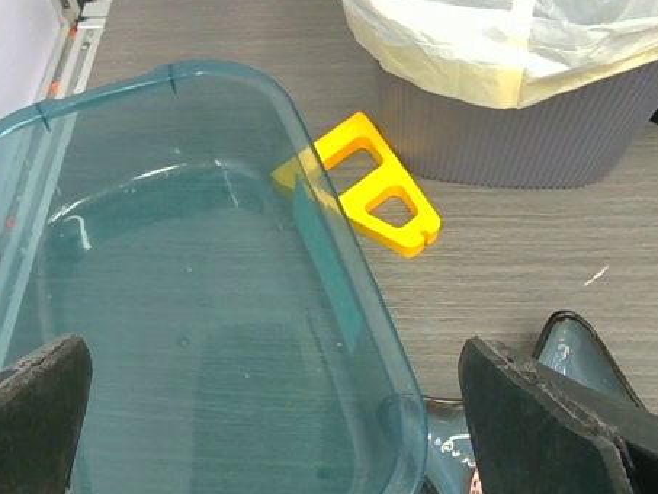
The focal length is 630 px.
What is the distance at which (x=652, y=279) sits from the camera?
45.6cm

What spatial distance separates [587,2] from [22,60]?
0.52 meters

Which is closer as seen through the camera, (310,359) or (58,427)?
(58,427)

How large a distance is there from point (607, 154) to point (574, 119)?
0.201ft

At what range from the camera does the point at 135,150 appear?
502 mm

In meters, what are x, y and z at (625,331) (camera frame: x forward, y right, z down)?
(0.436, 0.202, 0.059)

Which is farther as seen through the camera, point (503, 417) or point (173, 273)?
point (173, 273)

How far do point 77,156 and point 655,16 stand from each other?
1.299 feet

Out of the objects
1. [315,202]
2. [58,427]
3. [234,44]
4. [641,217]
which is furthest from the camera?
[234,44]

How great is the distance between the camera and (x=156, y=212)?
19.76 inches

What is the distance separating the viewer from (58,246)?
0.49 meters

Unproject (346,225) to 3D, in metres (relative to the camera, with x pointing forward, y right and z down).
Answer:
(0.394, 0.010, -0.013)

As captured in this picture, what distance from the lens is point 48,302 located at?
46.3cm

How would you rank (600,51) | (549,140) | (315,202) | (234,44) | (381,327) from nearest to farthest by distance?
(600,51)
(381,327)
(315,202)
(549,140)
(234,44)

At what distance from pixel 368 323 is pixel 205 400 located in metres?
0.14

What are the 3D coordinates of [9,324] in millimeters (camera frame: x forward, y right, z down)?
(450, -237, 58)

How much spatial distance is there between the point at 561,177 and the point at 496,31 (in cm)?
19.3

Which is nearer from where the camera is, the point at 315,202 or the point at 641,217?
the point at 315,202

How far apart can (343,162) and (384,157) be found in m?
0.04

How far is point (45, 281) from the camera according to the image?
0.47m

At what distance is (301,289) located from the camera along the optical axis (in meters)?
0.46

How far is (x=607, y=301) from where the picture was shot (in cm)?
44.8

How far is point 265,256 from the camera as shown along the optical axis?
0.48 meters
